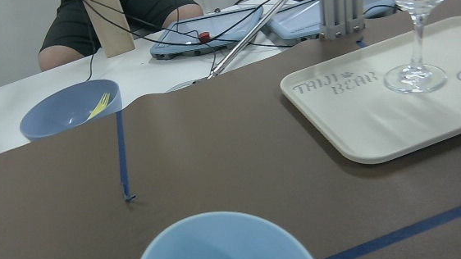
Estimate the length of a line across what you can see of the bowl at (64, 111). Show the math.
Real size ≈ 19.5 cm
Edges: (19, 126), (118, 89)
Apparent size = √((118 - 19)² + (126 - 89)²) = 106 px
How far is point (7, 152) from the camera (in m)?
0.625
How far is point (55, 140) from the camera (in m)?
0.614
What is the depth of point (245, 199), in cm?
39.5
